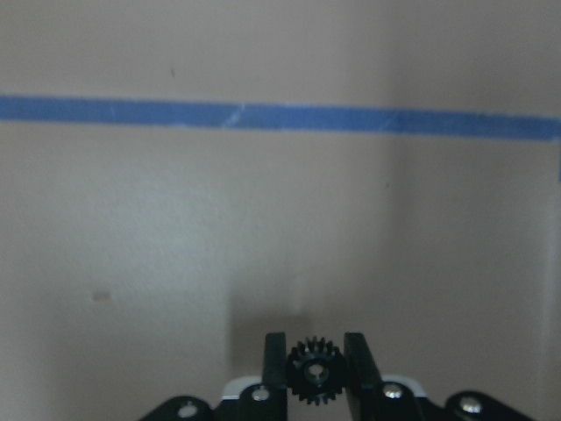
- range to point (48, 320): 16.6 centimeters
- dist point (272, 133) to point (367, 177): 4.3 centimeters
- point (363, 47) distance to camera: 16.4 centimeters
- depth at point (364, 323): 17.0 centimeters
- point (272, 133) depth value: 16.5 centimeters
